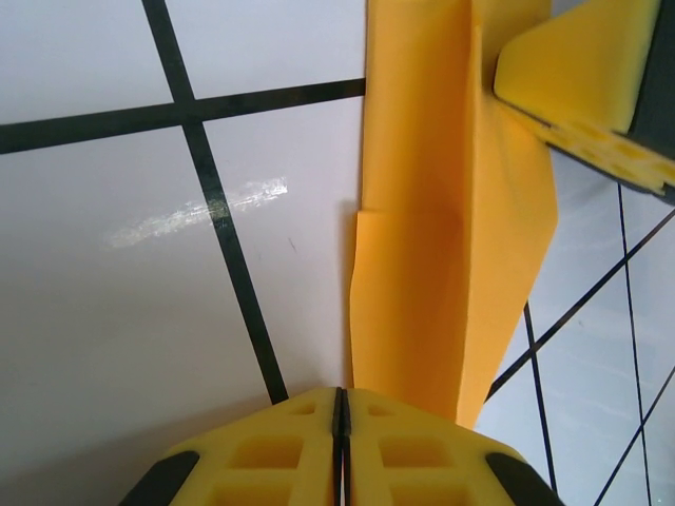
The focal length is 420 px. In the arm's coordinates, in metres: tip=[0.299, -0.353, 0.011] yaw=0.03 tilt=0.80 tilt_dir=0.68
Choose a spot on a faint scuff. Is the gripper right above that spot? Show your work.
Faint scuff: at (200, 211)
Going straight down, the gripper lands at: (330, 401)
Error right in the picture ≈ -0.031 m
Error up in the picture ≈ 0.043 m
Picture right, in the arm's axes = (cos(yaw), sin(yaw)) = (cos(0.03), sin(0.03)) = (1.000, 0.030)
Picture up, in the arm's axes = (-sin(yaw), cos(yaw)) = (-0.030, 1.000)
Move = error right × picture right + error up × picture up = -0.031 × (1.000, 0.030) + 0.043 × (-0.030, 1.000) = (-0.032, 0.042) m
Target = tip + move = (0.299, -0.353) + (-0.032, 0.042) = (0.267, -0.311) m
Length of the move = √((-0.032)² + 0.042²) = 0.053 m
Lined up (within 0.02 m)? 0.053 ≥ 0.02, so no
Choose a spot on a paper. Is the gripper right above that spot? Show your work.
Paper: at (443, 264)
Going straight down, the gripper lands at: (330, 401)
Error right in the picture ≈ 0.034 m
Error up in the picture ≈ 0.032 m
Picture right, in the arm's axes = (cos(yaw), sin(yaw)) = (cos(0.03), sin(0.03)) = (1.000, 0.030)
Picture up, in the arm's axes = (-sin(yaw), cos(yaw)) = (-0.030, 1.000)
Move = error right × picture right + error up × picture up = 0.034 × (1.000, 0.030) + 0.032 × (-0.030, 1.000) = (0.033, 0.033) m
Target = tip + move = (0.299, -0.353) + (0.033, 0.033) = (0.332, -0.320) m
Length of the move = √(0.033² + 0.033²) = 0.047 m
Lined up (within 0.02 m)? 0.047 ≥ 0.02, so no
